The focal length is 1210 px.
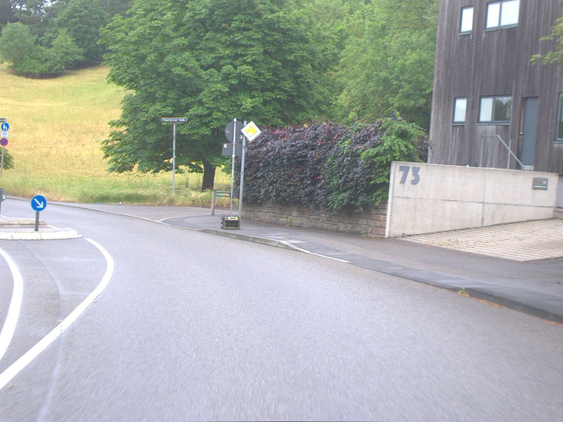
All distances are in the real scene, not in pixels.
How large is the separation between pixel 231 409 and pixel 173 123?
1877 inches

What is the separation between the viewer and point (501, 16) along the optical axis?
36.5 m

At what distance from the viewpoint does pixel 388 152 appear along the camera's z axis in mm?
29034

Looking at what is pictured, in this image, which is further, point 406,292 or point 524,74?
point 524,74

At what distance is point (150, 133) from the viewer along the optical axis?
5609cm

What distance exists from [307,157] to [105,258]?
10.7 meters

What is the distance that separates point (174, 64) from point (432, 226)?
28.0 metres

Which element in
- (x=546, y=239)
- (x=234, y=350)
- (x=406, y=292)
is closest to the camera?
(x=234, y=350)

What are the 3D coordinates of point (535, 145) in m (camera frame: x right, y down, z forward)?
(7.24, -1.86, 34.41)

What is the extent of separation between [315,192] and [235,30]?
25024 millimetres

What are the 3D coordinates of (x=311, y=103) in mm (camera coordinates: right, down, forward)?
(1419, -5067, 57056)

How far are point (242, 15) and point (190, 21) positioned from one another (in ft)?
10.5

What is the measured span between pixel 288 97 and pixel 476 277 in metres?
36.5

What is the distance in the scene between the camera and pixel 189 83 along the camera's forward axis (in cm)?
5506

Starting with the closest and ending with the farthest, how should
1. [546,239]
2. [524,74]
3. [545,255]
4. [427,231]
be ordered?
[545,255] < [546,239] < [427,231] < [524,74]

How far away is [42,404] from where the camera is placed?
844 centimetres

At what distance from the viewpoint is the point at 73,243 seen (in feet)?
93.9

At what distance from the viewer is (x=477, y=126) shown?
123 feet

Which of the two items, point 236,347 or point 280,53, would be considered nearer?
point 236,347

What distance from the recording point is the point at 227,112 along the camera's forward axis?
178ft

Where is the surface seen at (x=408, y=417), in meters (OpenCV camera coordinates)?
(0.87, 1.41, 8.27)

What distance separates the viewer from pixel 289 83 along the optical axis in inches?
2314

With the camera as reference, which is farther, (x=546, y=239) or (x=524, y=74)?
(x=524, y=74)
